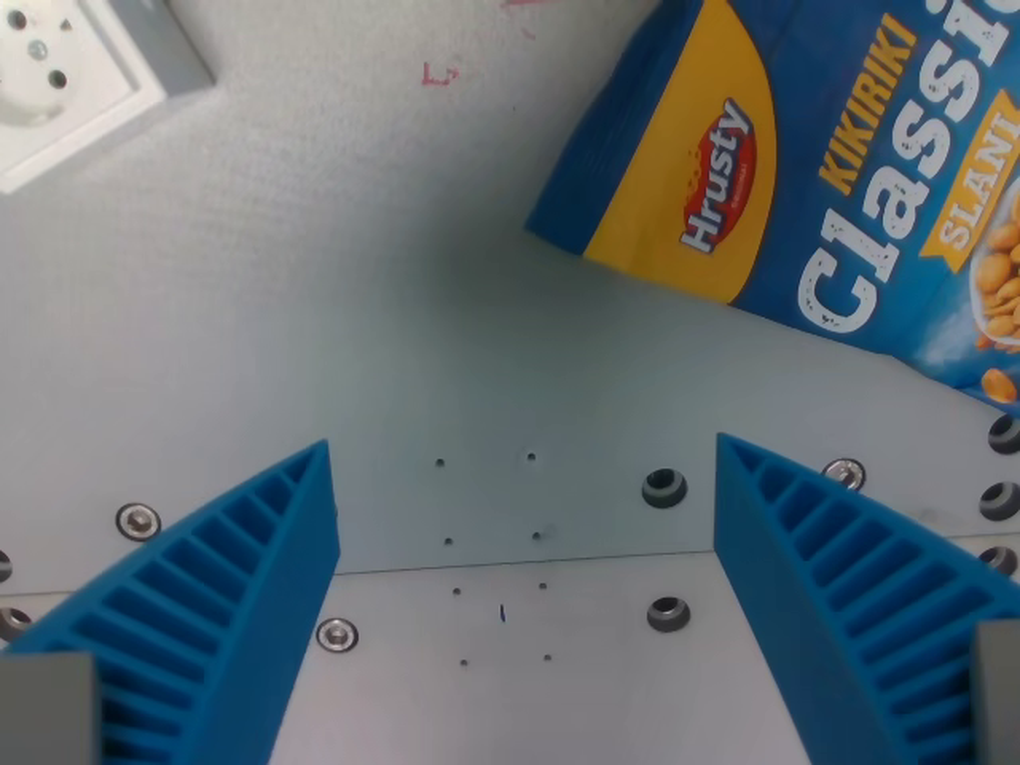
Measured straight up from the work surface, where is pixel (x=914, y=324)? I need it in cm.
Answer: approximately 3.0 centimeters
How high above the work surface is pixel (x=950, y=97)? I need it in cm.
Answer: approximately 3.7 centimeters
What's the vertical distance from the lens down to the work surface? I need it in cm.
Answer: approximately 34.2 centimeters
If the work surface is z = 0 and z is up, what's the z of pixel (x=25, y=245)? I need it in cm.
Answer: approximately 0.0 centimeters
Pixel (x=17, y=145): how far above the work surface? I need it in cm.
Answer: approximately 4.5 centimeters
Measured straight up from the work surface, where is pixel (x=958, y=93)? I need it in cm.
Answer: approximately 3.7 centimeters
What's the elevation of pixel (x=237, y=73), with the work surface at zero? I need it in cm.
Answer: approximately 0.0 centimeters
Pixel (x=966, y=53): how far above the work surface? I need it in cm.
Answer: approximately 3.8 centimeters
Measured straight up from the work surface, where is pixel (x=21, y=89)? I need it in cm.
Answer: approximately 4.3 centimeters
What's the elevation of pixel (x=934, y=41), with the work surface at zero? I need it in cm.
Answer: approximately 3.7 centimeters
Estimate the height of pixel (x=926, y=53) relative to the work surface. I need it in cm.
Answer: approximately 3.6 centimeters
